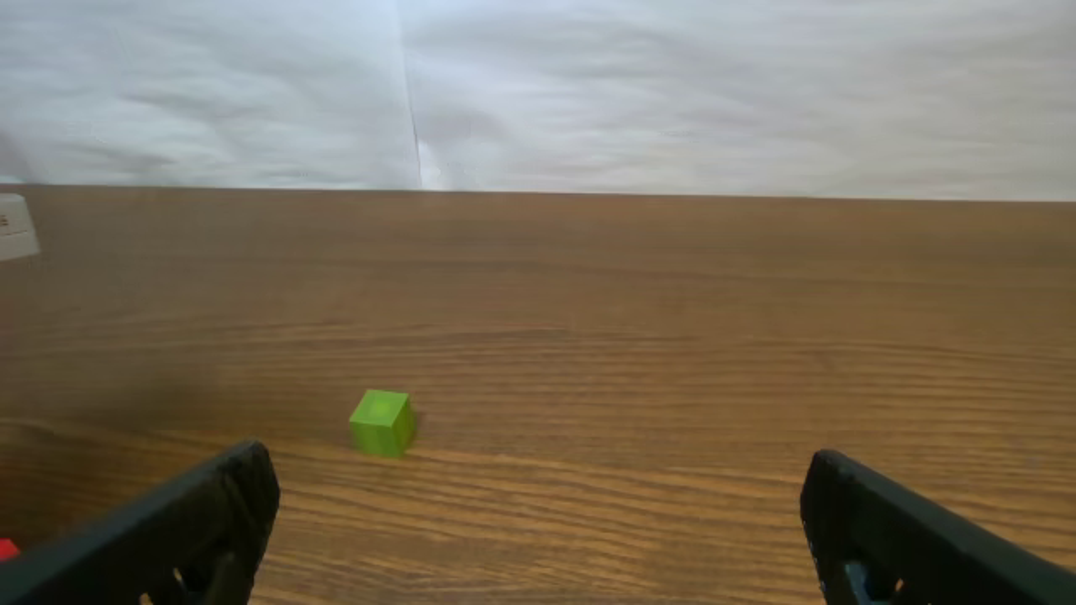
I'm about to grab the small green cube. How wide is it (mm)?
36
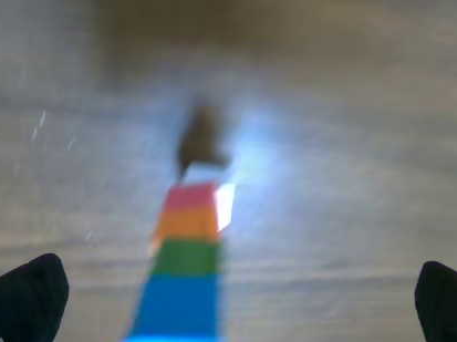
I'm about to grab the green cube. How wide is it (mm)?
24
